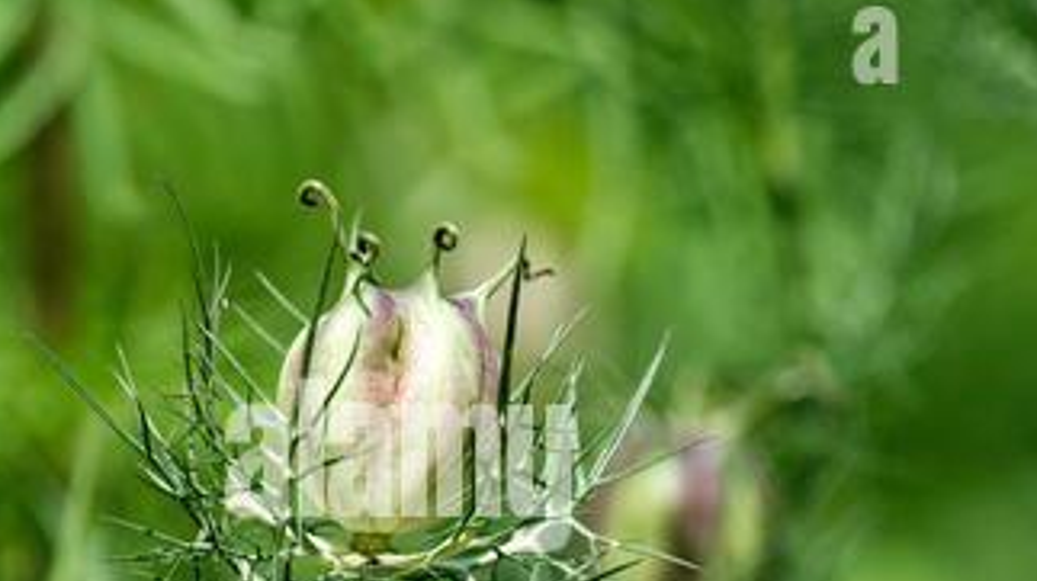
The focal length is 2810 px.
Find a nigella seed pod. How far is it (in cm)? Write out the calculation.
Location: (390, 399)
Edge pixels: (361, 540), (441, 226)
Size in pixels = sqrt((441 - 361)**2 + (540 - 226)**2) = 324 px
Actual size ~ 3.4 cm
Depth = focal length * actual size / size in pixels = 2810 * 3.4 / 324 = 29.5 cm
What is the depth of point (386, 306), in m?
0.292
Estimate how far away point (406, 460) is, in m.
0.292
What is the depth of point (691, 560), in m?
0.432
